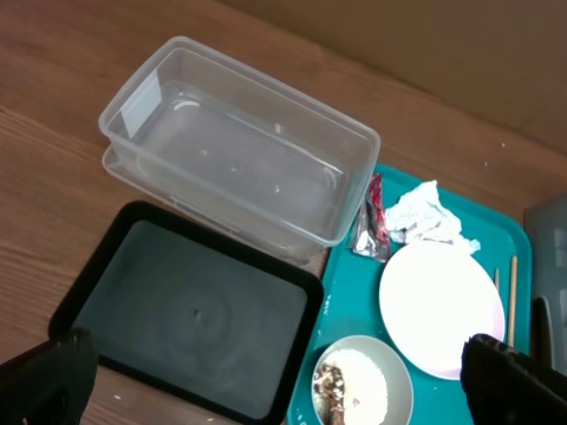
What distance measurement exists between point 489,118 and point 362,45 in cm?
27.8

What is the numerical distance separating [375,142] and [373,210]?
105 mm

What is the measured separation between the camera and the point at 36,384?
0.237 ft

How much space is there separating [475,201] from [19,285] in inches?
26.10

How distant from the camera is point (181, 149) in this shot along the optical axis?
0.552m

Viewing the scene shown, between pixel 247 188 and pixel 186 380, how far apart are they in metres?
0.261

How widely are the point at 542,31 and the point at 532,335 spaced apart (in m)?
0.445

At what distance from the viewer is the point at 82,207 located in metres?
0.490

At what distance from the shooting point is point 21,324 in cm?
42.2

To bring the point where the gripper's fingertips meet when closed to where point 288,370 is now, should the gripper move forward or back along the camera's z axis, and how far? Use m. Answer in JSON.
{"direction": "forward", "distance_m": 0.366}

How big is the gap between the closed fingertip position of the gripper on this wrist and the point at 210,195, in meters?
0.367

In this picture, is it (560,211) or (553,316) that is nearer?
(553,316)

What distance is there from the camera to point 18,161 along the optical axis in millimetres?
497

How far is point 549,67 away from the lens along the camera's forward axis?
601 mm

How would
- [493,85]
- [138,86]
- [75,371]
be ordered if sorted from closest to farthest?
[75,371]
[138,86]
[493,85]

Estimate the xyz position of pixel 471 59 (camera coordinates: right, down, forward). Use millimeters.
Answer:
(312, -253, 634)

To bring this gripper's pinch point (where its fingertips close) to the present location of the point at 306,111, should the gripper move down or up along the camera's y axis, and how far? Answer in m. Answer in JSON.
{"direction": "up", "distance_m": 0.172}

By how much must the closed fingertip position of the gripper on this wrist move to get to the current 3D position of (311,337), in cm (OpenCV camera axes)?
(3.6, 12.2, 38.4)

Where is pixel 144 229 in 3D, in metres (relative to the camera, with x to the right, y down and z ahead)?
(-0.179, 0.022, 0.494)

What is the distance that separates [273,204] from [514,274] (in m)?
0.384

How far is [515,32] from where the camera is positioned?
574mm

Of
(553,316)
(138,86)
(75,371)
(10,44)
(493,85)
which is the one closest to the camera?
(75,371)

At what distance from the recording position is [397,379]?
1.489ft

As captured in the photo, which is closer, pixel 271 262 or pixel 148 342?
pixel 148 342

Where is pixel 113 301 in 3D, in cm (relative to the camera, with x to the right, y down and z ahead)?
(-20.1, 10.6, 45.2)

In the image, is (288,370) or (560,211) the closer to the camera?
(288,370)

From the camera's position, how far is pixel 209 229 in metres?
0.507
